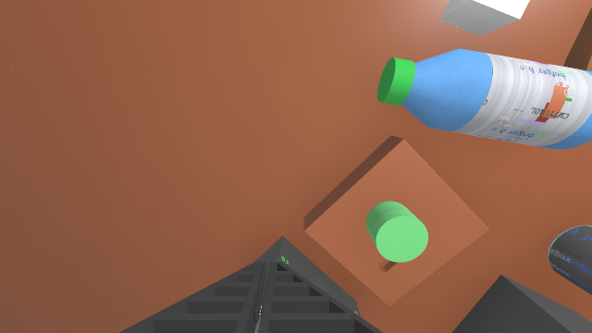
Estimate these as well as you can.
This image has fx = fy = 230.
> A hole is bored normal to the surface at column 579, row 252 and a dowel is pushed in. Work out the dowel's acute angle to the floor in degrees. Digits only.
0
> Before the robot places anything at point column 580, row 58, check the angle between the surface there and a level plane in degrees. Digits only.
90
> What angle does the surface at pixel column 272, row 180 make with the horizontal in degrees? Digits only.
0
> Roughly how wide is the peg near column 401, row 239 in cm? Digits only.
3.6
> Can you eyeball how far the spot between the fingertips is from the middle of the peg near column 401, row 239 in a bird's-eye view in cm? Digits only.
8.7
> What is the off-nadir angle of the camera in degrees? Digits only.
13
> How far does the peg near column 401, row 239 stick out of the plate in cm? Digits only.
2.7
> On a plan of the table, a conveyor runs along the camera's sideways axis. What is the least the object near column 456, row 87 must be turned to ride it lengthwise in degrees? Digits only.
10
